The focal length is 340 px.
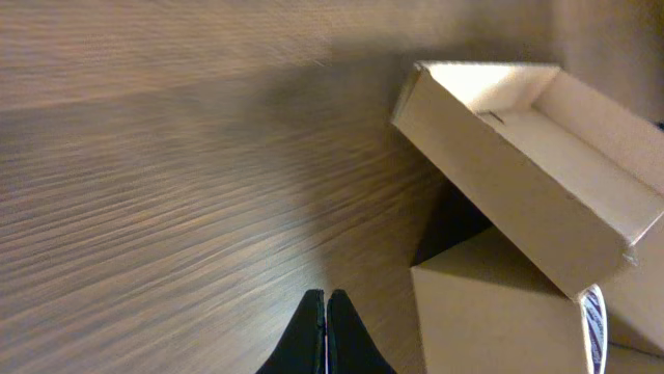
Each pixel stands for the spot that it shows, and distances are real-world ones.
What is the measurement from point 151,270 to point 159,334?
2.8 centimetres

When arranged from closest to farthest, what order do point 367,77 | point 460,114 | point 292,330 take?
1. point 292,330
2. point 460,114
3. point 367,77

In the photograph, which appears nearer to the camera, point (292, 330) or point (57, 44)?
point (292, 330)

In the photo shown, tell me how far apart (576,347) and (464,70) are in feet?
0.53

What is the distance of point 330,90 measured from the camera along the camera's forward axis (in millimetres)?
200

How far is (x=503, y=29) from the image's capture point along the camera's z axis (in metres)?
0.32

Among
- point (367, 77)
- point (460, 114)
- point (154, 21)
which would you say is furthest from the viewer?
point (367, 77)

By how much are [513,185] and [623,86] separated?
1.752ft

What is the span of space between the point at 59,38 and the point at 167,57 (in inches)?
1.49

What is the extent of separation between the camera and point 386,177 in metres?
0.22

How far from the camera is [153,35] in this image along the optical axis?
14.6 cm

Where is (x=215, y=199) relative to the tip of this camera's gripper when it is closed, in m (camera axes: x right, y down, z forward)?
(-0.055, -0.028, 0.065)

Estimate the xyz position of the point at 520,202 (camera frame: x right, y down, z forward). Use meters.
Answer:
(0.088, 0.007, 0.158)

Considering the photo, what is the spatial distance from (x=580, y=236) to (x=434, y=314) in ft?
0.37

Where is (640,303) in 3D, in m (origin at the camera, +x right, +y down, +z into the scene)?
(0.262, 0.099, 0.285)

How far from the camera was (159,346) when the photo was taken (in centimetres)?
14.4

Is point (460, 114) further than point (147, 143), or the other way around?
point (460, 114)

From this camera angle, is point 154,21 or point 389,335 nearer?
point 154,21

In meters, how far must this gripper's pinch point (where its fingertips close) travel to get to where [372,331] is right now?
0.14

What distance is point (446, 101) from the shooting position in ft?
0.58

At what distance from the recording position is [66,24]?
5.08 inches

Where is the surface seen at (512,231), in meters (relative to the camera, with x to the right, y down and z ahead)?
(0.088, 0.021, 0.165)

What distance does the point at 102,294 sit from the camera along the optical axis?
0.13 m

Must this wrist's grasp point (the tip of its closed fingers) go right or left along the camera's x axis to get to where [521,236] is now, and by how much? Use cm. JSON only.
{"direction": "right", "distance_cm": 9.2}

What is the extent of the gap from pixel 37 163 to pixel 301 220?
115mm

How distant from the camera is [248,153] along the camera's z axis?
0.17 meters

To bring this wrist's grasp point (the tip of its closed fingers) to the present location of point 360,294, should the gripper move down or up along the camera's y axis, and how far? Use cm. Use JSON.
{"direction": "down", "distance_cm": 3.2}
